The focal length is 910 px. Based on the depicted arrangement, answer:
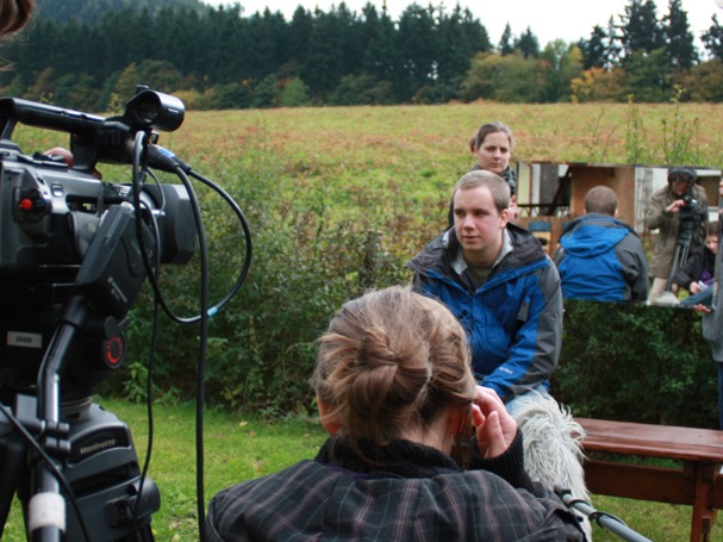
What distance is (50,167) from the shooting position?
5.06 ft

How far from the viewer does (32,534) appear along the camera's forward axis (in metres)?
1.10

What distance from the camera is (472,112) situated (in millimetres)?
30629

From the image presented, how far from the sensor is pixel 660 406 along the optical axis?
6.18 m

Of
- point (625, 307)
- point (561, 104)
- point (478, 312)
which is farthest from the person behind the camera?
point (561, 104)

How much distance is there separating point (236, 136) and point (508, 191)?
1437 centimetres

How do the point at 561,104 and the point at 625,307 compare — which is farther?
the point at 561,104

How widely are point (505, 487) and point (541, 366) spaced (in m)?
2.45

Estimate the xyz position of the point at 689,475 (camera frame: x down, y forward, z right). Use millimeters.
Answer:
(967, 4289, 1545)

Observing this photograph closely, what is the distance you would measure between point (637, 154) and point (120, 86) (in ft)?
52.4

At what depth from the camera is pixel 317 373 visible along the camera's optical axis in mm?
1877

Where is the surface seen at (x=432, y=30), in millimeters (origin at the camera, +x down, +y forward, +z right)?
(-13268, 50366, 3939)

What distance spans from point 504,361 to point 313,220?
12.5 feet

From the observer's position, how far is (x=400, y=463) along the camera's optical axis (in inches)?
66.7

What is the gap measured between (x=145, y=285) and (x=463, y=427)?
6.35 m

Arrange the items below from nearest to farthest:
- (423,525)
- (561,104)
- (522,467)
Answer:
(423,525)
(522,467)
(561,104)

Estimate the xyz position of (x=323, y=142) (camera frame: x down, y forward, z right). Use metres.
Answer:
(-3.15, 22.30, -0.93)

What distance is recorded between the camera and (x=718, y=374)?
5.55m

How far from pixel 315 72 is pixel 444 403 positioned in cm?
4612

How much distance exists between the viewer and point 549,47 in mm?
57915

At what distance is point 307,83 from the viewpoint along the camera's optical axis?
4538cm

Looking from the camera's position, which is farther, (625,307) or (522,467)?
(625,307)

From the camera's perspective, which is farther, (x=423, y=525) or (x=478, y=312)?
(x=478, y=312)
